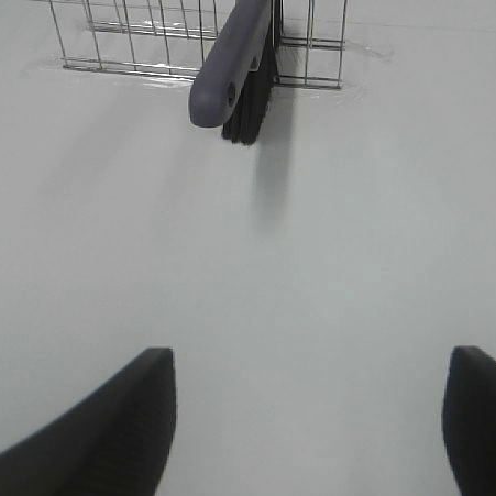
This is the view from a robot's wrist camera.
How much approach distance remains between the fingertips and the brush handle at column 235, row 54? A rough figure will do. 12 inches
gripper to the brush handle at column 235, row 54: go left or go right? left
